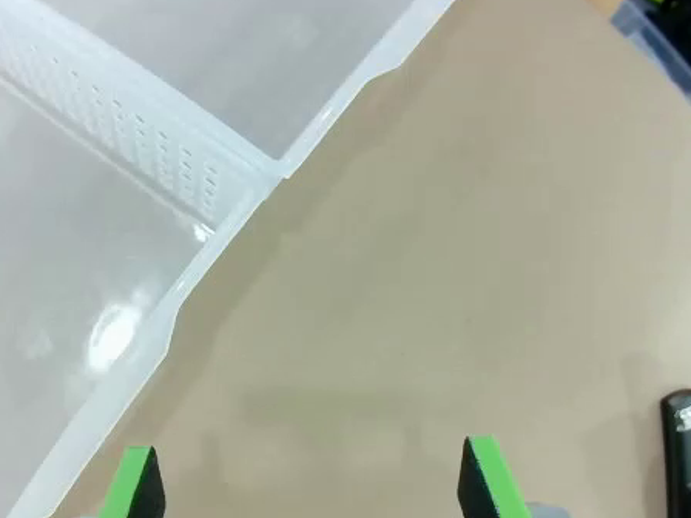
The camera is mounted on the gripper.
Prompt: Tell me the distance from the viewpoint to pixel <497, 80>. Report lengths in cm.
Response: 31.9

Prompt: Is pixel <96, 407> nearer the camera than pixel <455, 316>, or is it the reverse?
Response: pixel <96, 407>

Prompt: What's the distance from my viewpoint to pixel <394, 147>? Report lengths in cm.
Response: 29.4

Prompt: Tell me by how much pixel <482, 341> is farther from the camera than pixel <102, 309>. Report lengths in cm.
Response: 4.2

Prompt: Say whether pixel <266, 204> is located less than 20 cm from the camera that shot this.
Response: no

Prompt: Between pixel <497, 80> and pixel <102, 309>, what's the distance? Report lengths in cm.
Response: 25.4

